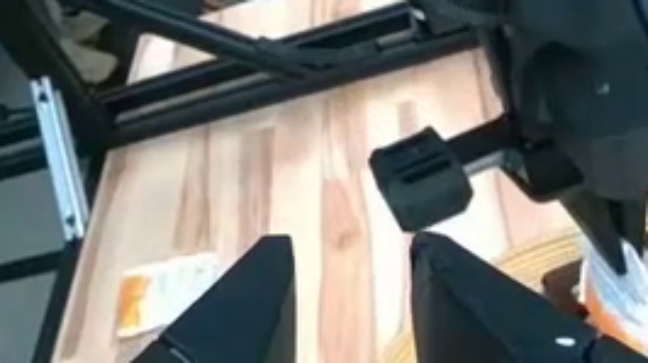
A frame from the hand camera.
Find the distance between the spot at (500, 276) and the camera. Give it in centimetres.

9.1 centimetres.

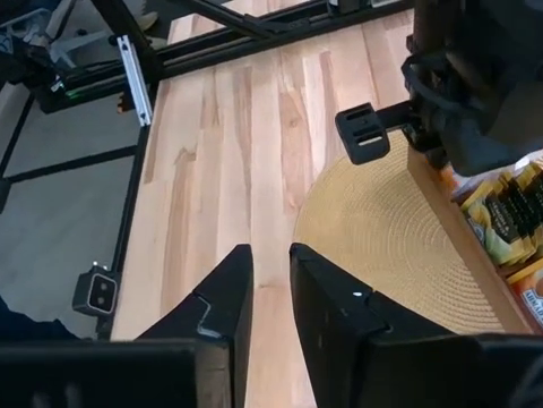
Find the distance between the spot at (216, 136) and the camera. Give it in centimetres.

57.5 centimetres.

